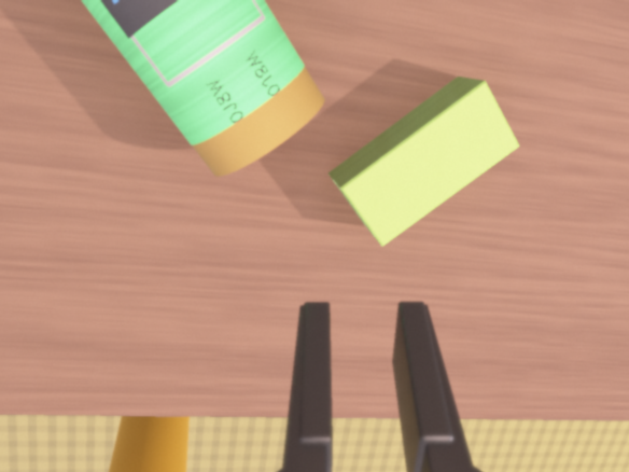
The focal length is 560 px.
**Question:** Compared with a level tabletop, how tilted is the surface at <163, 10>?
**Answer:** 11°.

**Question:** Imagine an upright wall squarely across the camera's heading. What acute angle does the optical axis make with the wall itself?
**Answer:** 21°.

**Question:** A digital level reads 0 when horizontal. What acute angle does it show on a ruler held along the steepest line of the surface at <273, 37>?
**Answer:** 53°.

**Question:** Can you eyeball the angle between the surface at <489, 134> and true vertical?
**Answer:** 90°.

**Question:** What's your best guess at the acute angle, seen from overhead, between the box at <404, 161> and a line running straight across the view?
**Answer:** 35°.

